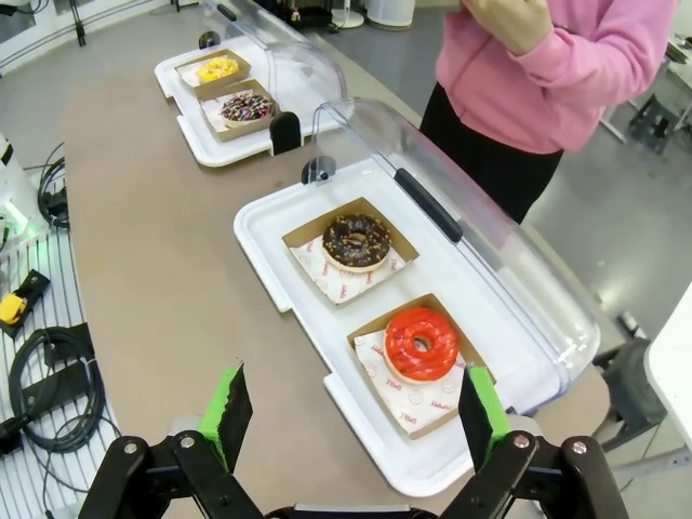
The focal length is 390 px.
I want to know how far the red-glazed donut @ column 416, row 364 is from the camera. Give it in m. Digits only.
0.436
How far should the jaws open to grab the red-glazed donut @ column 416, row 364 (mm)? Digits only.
88
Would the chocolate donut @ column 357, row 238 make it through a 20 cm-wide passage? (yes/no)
yes
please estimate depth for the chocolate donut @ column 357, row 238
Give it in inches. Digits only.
21.2
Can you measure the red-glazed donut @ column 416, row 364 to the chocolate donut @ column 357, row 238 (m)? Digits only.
0.194
